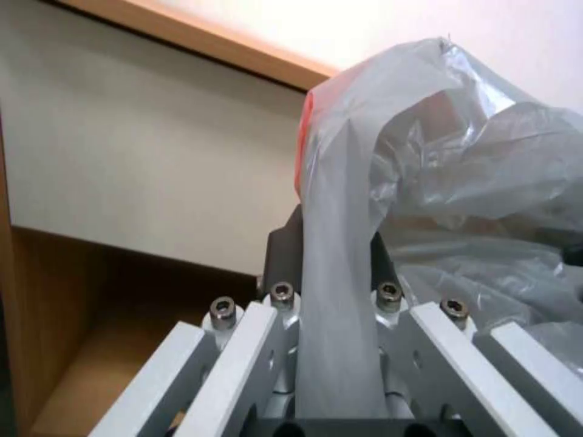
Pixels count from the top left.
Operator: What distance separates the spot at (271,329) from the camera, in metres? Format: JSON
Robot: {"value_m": 0.085}
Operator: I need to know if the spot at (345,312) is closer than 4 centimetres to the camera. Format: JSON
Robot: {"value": false}
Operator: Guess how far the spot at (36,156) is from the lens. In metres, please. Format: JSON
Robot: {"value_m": 0.241}
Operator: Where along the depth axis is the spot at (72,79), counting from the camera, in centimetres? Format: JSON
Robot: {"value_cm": 22.6}
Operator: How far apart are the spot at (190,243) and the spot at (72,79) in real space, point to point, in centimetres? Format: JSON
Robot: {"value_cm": 13.3}
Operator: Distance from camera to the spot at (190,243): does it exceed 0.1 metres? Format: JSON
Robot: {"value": true}
